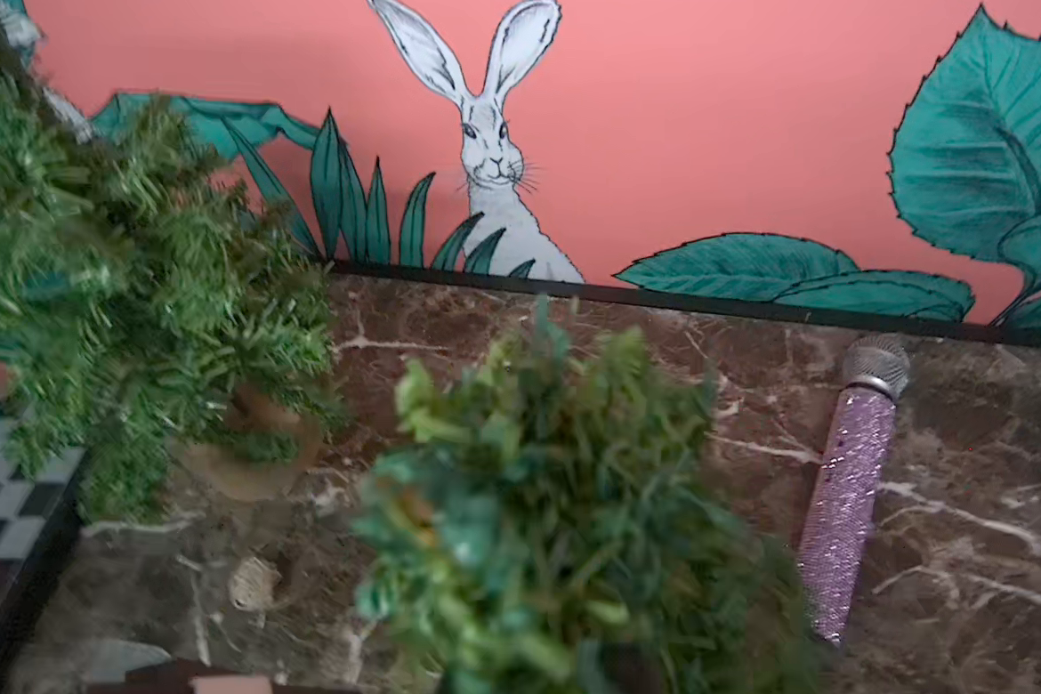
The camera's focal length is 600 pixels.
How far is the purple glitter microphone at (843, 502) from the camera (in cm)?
45.1
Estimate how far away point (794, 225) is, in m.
0.561
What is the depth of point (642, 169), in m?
0.560
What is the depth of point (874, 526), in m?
0.455
